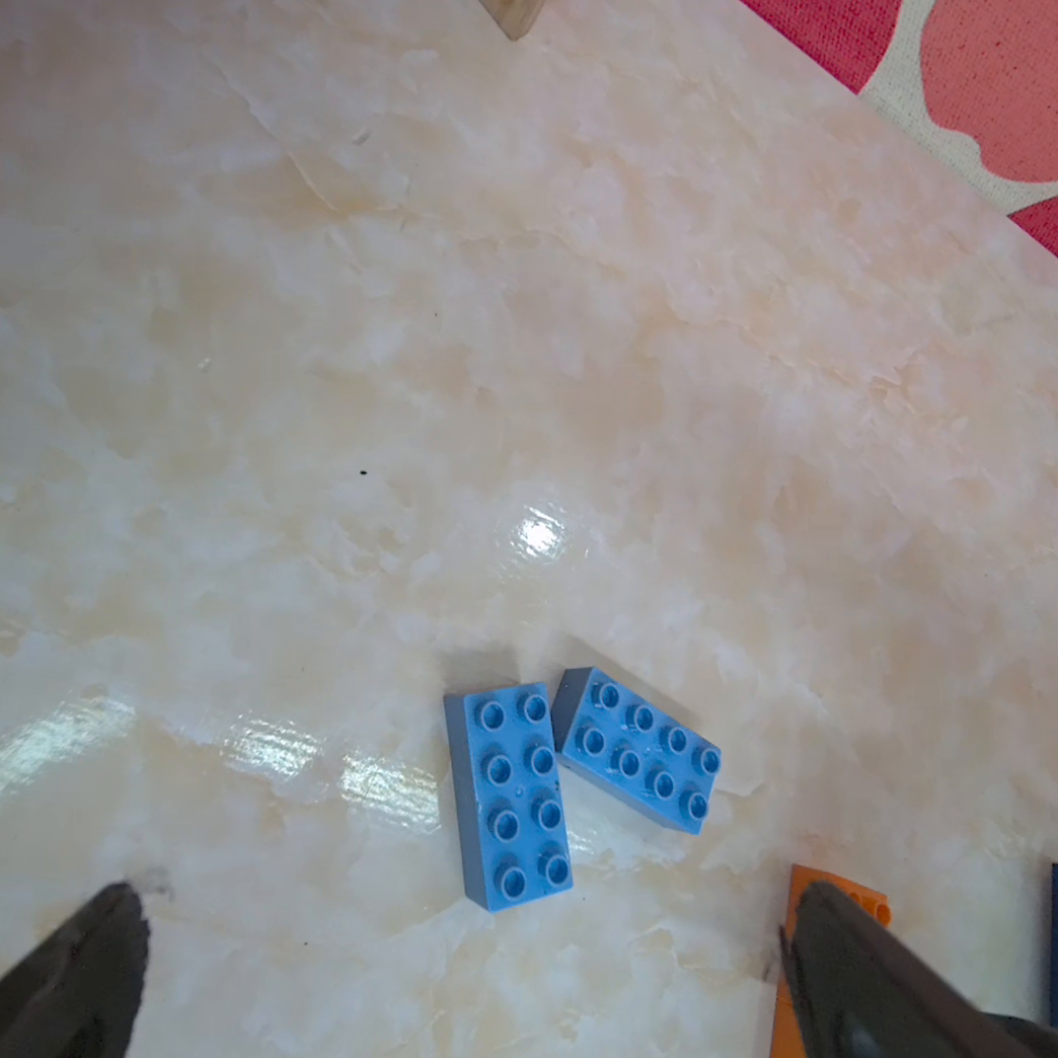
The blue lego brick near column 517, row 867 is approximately 4 centimeters in width.
